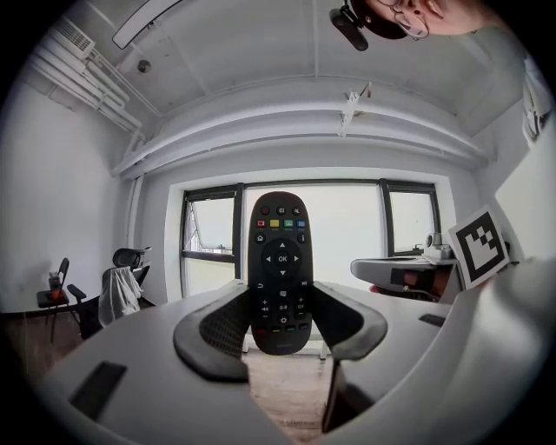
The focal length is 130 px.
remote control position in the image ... 280,265
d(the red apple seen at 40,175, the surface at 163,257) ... not in frame
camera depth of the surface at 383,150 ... 3.3 ft
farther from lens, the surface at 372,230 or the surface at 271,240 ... the surface at 372,230
